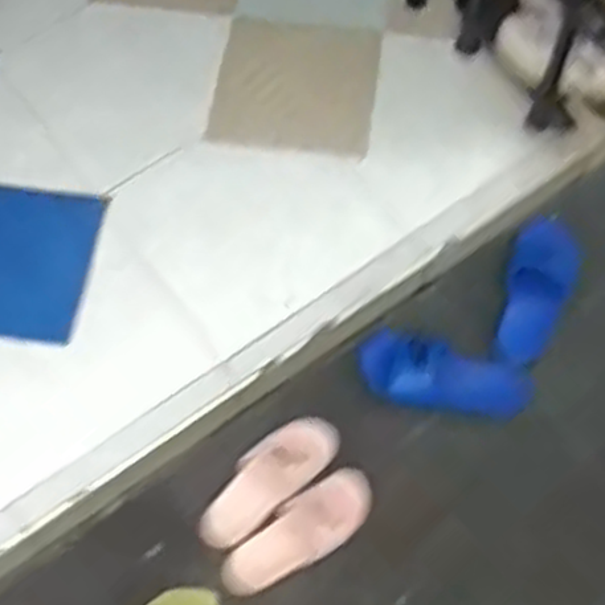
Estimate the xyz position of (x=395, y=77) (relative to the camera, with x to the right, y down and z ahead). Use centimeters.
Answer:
(18.3, -44.3, 186.0)

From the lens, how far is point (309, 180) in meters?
1.729

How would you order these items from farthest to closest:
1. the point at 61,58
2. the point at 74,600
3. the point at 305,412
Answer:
1. the point at 61,58
2. the point at 305,412
3. the point at 74,600

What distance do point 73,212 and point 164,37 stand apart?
1.391 ft

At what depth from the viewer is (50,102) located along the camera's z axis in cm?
182.9

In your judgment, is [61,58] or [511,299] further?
[61,58]

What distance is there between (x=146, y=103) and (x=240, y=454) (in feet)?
2.310

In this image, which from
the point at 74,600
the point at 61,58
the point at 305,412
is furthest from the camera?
the point at 61,58

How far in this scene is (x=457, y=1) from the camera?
1.902m

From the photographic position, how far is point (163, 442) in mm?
1532

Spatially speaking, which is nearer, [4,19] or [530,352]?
[530,352]

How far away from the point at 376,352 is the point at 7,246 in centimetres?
68.6

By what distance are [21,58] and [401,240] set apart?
2.821ft

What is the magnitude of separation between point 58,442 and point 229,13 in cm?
93.1

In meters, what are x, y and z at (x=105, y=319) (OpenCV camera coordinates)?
(-0.336, 0.030, 1.597)

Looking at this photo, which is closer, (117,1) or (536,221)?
(536,221)

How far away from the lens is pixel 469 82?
184.7 cm

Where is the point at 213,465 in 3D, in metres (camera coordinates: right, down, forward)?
(-0.150, 0.276, 1.577)

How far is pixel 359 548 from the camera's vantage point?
1.582 metres

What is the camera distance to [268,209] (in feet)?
5.544

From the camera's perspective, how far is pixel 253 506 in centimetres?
151.5

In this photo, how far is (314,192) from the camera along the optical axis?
1.717 metres

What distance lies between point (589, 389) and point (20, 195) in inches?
42.56
